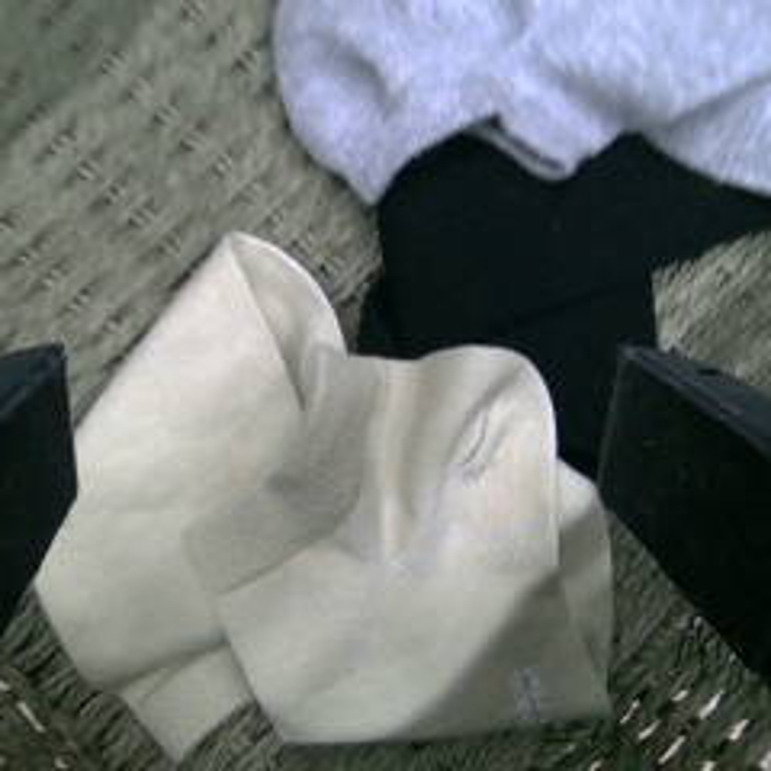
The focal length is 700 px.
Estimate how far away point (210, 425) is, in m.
0.168
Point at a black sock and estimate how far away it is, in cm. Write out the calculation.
Position in the image: (550, 261)
Endpoints: (394, 182), (654, 323)
Size in pixels = √((654 - 394)² + (323 - 182)²) = 296 px
Real size ≈ 7.4 cm
Depth = focal length · real size / size in pixels = 700 · 7.4 / 296 = 17.5 cm
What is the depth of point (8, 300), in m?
0.188
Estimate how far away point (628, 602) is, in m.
0.183
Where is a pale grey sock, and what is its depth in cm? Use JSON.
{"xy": [615, 78], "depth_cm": 16.1}
